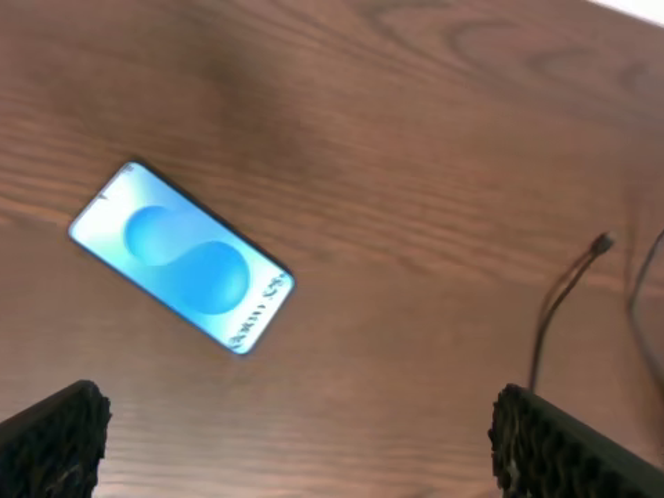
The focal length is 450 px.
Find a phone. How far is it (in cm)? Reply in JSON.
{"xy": [144, 227], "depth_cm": 32.8}
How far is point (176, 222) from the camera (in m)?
0.335
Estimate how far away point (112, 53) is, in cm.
34.7
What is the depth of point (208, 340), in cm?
33.5
